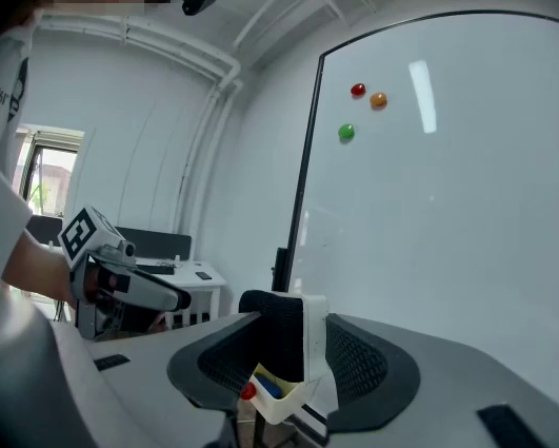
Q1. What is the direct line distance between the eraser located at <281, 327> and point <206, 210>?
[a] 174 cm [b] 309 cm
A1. a

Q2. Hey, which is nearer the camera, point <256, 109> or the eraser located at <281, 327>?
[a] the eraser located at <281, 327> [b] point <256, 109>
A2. a

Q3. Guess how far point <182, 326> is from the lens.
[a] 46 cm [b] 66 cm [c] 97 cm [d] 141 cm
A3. d

